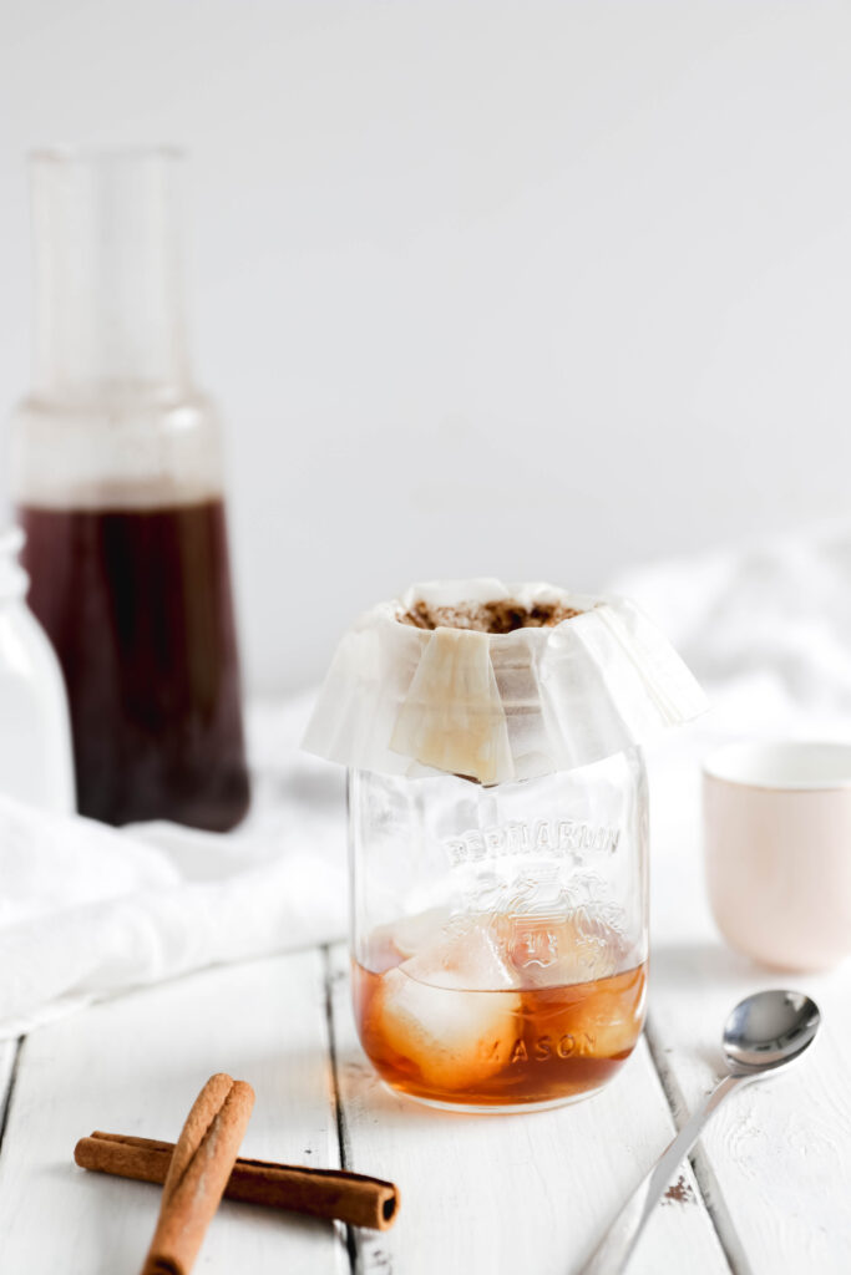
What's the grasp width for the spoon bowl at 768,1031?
3.0cm.
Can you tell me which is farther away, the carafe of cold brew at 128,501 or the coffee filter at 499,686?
The carafe of cold brew.
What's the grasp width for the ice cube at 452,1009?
4.3cm.
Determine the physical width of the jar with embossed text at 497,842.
7.8cm.
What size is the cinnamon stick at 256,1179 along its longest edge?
8.0cm.
